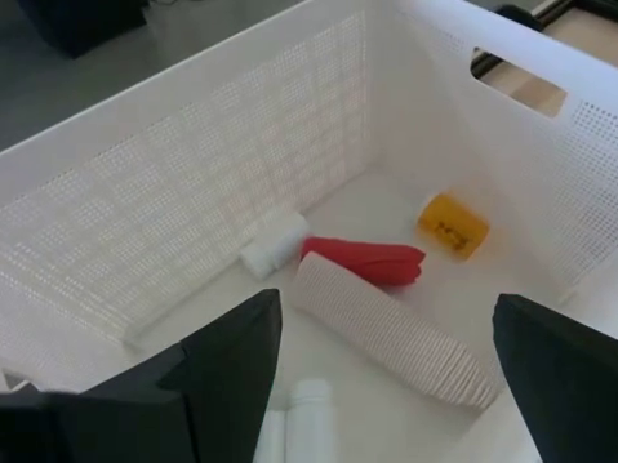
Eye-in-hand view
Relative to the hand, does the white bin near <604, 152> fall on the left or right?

right

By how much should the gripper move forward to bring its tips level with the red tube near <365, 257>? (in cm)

about 25.5 cm

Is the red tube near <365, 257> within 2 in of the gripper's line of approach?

no

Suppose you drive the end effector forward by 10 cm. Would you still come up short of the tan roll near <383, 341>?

yes

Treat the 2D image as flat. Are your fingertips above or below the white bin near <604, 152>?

below

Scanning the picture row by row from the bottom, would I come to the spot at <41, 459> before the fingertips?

yes

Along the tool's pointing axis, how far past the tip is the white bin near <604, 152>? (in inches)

about 7.6 in

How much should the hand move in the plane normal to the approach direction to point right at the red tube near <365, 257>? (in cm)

right by 0.4 cm, down by 9.4 cm

